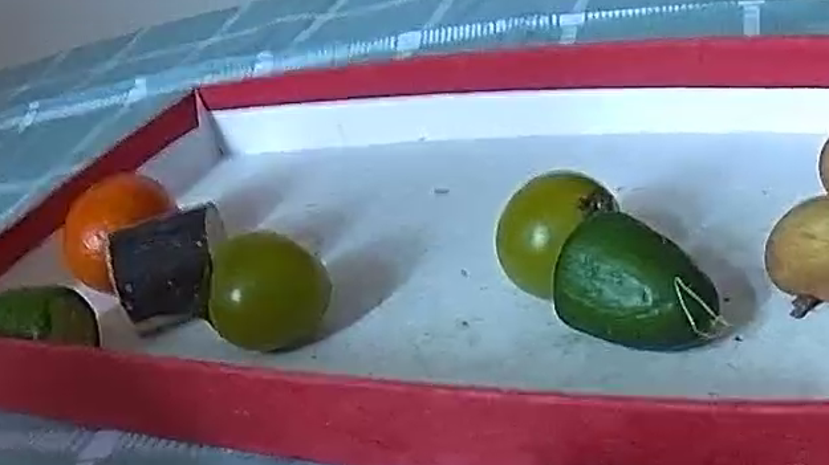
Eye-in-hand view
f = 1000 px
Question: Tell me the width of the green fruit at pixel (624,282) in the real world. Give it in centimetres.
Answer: 2.7 cm or so.

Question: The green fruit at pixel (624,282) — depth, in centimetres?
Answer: I'd estimate 23.1 cm.

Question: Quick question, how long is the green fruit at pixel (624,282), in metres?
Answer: Maybe 0.041 m.

